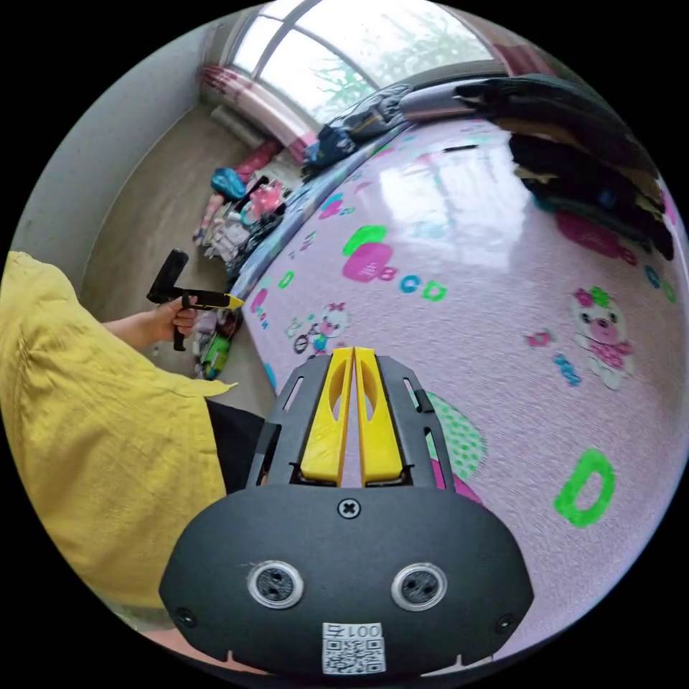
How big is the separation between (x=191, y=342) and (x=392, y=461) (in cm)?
352.0

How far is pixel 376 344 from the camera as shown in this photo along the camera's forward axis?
35.6cm

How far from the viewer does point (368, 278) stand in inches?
17.19

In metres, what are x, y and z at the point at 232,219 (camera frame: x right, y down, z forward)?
(-1.090, -1.249, 1.521)

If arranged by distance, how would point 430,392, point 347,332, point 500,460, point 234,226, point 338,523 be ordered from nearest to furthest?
point 338,523 → point 500,460 → point 430,392 → point 347,332 → point 234,226

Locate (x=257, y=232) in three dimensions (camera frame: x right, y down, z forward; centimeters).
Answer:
(-59.5, -78.0, 113.4)

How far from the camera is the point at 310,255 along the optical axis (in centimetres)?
67.6

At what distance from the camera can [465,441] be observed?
0.21 metres

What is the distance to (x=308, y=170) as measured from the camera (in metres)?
1.14

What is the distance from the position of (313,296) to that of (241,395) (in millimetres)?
1980

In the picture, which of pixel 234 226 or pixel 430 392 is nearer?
pixel 430 392

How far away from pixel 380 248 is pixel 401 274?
12.1 cm

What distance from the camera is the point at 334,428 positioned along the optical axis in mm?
73

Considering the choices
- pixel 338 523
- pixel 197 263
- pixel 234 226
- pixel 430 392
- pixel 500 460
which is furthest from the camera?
pixel 197 263

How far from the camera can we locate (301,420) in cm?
7.5

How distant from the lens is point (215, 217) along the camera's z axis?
1793mm

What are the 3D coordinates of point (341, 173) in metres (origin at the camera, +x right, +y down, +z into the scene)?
(-0.035, -0.940, 0.835)

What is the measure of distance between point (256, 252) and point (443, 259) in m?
1.10

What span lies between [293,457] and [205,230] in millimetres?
2860

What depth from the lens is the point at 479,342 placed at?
0.25 metres

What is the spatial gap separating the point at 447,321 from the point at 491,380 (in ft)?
0.36

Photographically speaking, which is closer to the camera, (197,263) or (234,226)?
(234,226)
